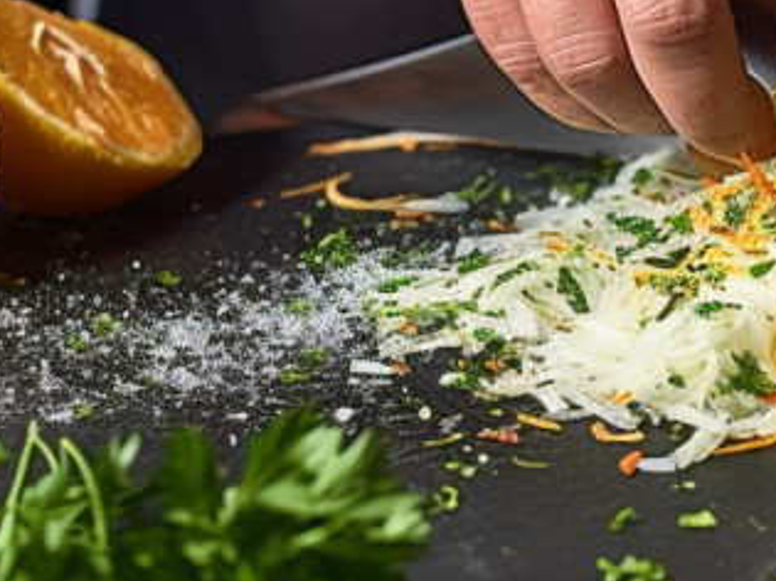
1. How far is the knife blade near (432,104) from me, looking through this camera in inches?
34.2
